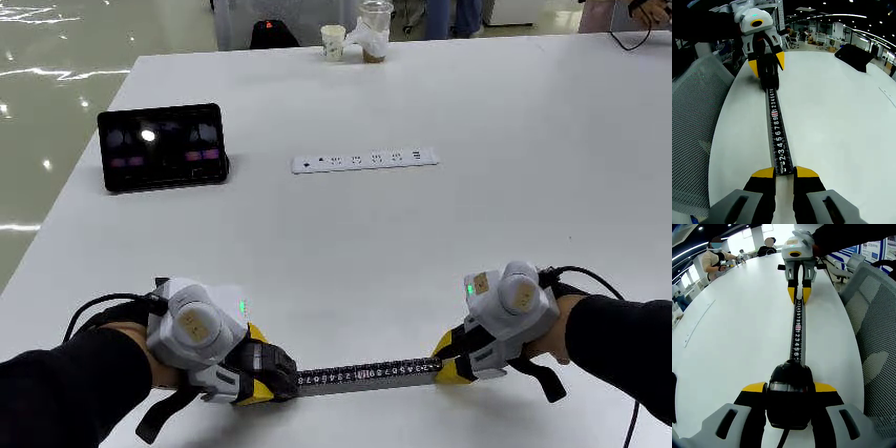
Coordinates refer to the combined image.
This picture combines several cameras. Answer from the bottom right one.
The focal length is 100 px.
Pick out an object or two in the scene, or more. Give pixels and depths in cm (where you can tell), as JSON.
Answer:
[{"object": "black tape measure case", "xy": [789, 394], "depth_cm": 7.6}, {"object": "mesh chair", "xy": [883, 340]}, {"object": "blade", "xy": [797, 333], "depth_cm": 21.5}]

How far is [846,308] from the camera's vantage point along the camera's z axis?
26.5 centimetres

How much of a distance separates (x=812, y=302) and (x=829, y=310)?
0.059m

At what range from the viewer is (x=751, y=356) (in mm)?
201

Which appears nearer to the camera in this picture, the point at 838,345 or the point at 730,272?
the point at 838,345

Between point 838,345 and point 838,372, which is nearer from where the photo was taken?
point 838,372

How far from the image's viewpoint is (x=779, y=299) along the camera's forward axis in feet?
1.011

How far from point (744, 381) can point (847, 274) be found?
1.904 meters

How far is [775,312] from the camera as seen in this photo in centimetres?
26.9

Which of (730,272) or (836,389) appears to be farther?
(730,272)

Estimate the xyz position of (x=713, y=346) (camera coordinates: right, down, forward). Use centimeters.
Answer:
(-20.9, 2.8, 23.6)

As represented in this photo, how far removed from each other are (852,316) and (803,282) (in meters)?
0.176

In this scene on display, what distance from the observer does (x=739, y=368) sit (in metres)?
0.187

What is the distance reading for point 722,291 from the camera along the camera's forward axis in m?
0.471

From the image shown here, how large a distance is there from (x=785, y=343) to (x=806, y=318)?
0.087 metres

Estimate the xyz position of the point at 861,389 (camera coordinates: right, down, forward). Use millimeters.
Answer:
(147, 104, 126)

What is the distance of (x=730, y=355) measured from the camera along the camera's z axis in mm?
209

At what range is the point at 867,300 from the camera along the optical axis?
0.181 metres
